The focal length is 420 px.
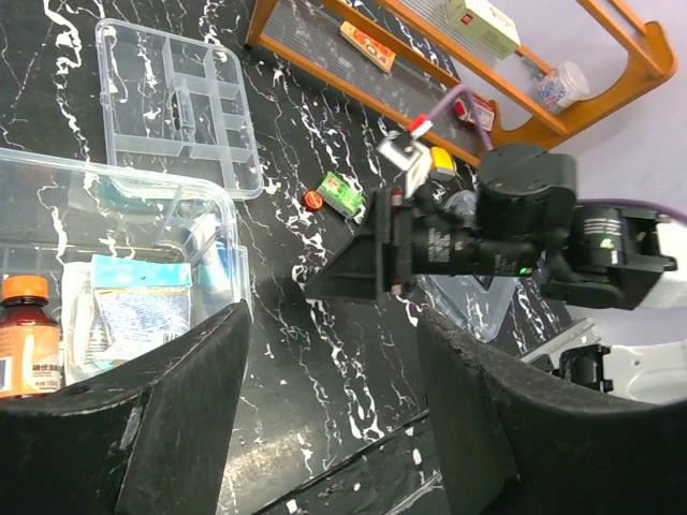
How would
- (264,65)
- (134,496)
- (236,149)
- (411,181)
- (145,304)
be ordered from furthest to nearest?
(264,65)
(236,149)
(411,181)
(145,304)
(134,496)

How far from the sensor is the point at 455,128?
777 mm

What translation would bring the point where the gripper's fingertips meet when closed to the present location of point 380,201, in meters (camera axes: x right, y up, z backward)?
(0.039, 0.068, -0.198)

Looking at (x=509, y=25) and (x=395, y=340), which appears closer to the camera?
(x=395, y=340)

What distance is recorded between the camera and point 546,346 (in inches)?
27.51

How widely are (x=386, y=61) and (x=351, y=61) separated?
77mm

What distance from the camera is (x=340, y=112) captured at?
62.5 cm

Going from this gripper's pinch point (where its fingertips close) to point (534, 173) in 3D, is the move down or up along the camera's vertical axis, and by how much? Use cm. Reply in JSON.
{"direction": "up", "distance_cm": 8.1}

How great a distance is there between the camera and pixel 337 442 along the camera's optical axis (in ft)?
1.444

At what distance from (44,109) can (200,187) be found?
8.14 inches

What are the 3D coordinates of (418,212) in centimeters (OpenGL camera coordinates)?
(7.4, 4.3, -37.9)

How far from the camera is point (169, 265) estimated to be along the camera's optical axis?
374mm

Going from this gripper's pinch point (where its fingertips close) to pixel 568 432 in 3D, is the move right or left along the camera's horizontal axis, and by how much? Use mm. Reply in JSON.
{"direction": "right", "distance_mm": 31}

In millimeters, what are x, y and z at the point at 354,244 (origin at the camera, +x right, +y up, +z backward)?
(16, 14, -362)

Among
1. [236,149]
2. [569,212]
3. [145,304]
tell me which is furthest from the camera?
[236,149]

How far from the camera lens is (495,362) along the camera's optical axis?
0.092 metres

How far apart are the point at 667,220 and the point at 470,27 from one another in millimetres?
379

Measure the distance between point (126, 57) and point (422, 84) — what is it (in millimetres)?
510

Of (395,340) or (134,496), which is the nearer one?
(134,496)

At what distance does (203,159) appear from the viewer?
46.8cm

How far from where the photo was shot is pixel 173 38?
475 mm

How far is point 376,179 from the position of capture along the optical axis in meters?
0.613

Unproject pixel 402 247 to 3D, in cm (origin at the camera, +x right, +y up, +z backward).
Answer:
(5.7, 1.1, -36.5)

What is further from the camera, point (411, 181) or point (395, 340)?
point (395, 340)

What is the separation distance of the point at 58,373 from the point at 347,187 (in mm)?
372

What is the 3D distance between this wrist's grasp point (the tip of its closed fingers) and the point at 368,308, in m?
0.379

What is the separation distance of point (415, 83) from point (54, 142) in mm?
593
